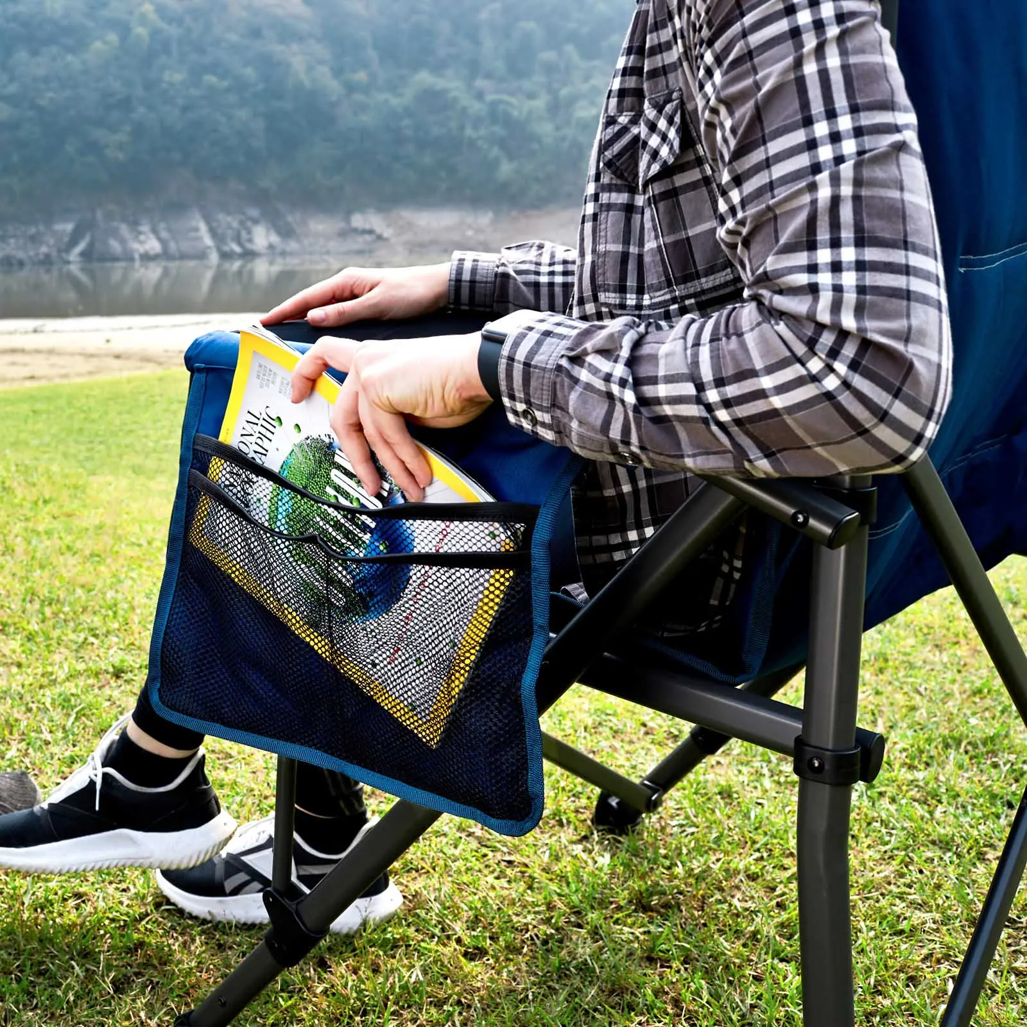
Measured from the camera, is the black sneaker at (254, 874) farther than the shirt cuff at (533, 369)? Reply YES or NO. YES
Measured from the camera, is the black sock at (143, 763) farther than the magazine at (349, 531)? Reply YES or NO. YES
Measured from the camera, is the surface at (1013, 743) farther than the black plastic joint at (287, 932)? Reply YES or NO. YES
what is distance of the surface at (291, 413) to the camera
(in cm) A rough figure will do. 135
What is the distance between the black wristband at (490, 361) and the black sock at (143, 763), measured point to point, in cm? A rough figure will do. 66
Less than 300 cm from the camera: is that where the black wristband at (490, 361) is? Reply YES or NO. YES
